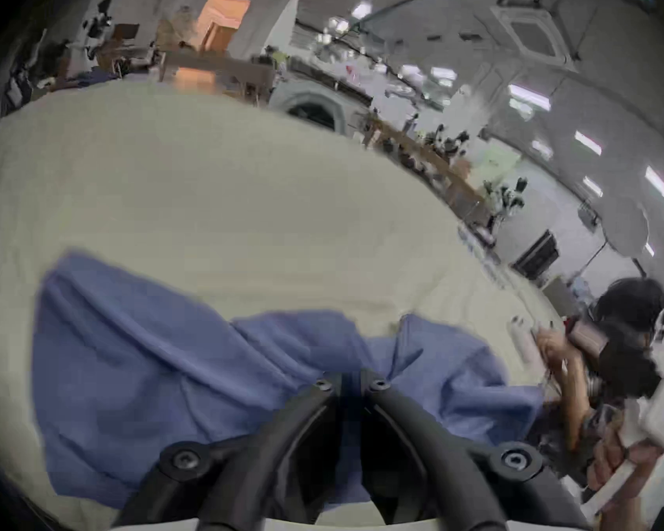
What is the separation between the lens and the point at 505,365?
28.6cm

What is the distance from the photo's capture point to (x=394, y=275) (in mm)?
298

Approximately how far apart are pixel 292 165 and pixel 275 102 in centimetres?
106.4

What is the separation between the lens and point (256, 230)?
8.92 inches

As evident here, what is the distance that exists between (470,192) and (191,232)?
2222 millimetres

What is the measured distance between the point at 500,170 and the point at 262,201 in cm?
533.9

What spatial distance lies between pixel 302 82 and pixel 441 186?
12.659 ft

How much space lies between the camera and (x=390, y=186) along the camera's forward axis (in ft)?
2.11

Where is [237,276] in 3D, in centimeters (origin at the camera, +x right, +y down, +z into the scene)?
(-8.0, 0.9, 17.9)

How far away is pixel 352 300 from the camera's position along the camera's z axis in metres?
0.23

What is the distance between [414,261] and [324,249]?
17.8 cm

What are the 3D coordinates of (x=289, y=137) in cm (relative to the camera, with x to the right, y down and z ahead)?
(-11.5, -33.5, 52.3)

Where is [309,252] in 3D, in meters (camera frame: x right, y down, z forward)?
(-0.025, -0.014, 0.244)

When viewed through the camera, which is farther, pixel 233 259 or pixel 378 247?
pixel 378 247

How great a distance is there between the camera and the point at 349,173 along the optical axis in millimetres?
523

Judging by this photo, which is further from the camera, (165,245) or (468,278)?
(468,278)

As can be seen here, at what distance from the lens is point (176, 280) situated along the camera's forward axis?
14.6cm

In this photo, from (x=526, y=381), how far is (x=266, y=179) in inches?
23.58

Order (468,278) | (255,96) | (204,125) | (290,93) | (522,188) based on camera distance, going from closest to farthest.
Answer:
(204,125) → (468,278) → (290,93) → (255,96) → (522,188)

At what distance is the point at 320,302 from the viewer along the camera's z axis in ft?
0.67

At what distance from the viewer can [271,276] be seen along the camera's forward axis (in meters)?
0.20

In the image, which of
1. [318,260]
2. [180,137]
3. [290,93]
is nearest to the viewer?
[318,260]
